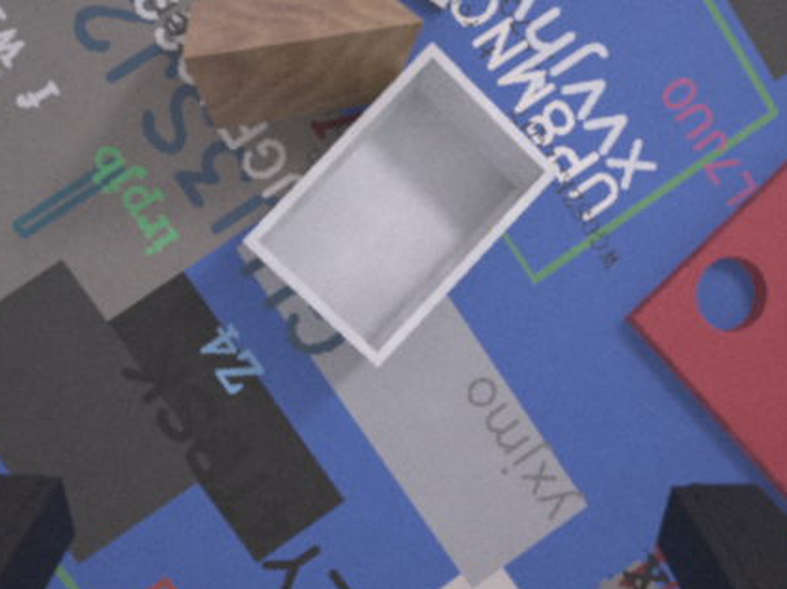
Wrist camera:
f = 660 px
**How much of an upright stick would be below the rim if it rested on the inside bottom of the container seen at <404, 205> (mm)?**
~35 millimetres

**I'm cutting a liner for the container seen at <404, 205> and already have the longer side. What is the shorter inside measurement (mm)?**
~61 millimetres

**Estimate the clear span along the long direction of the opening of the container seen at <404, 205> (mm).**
~95 millimetres

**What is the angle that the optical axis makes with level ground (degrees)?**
~82 degrees

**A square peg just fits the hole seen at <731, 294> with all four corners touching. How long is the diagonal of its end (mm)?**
~34 millimetres

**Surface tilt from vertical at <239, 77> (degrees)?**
~0 degrees

